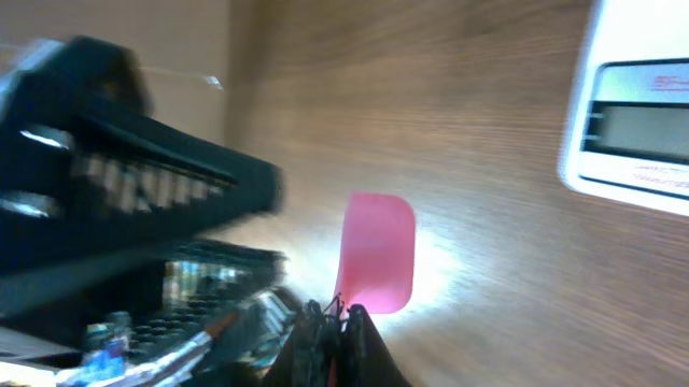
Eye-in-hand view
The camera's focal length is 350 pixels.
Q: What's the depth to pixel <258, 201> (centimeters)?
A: About 10.5 cm
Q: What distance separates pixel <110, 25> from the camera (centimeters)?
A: About 65.7 cm
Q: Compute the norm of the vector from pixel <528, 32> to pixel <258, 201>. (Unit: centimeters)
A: About 20.6 cm
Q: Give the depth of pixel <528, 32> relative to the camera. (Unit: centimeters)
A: About 21.5 cm
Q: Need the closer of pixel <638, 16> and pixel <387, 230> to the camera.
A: Pixel <387, 230>
